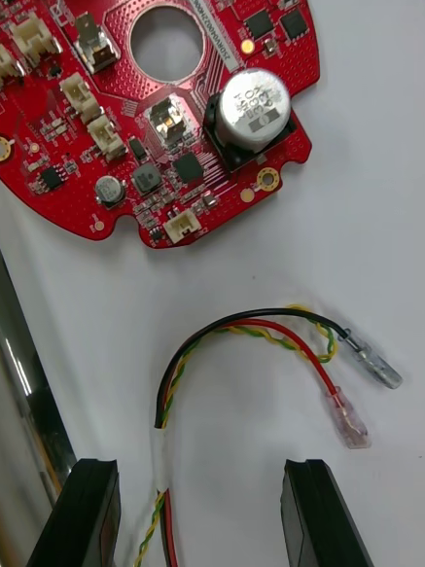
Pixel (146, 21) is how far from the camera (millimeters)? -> 95 mm.
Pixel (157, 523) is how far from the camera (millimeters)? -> 131 mm.
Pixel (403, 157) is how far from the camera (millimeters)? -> 105 mm.
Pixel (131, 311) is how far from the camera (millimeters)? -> 117 mm.
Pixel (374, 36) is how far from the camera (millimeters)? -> 99 mm.
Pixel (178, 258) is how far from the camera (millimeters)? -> 113 mm.
